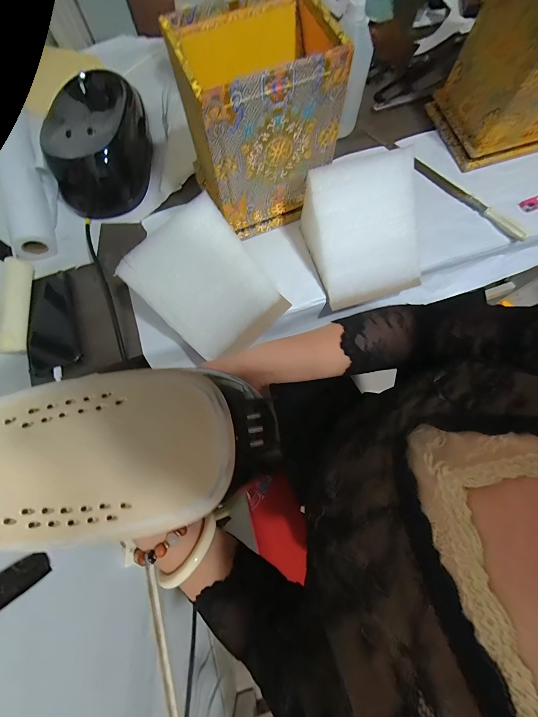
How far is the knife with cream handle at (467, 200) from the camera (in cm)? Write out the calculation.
Endpoints: (414, 159), (524, 240)
Real span: about 23.8 cm
Span in the image = sqrt((524 - 414)^2 + (240 - 159)^2) = 137 px
Focal length: about 300 px
Depth = focal length * real span / span in the image = 300 * 23.8 / 137 = 52.1 cm
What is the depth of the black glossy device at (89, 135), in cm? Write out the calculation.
Endpoints: (95, 68), (95, 219)
Real span: about 26.7 cm
Span in the image = 219 - 68 = 151 px
Depth = focal length * real span / span in the image = 300 * 26.7 / 151 = 53.0 cm
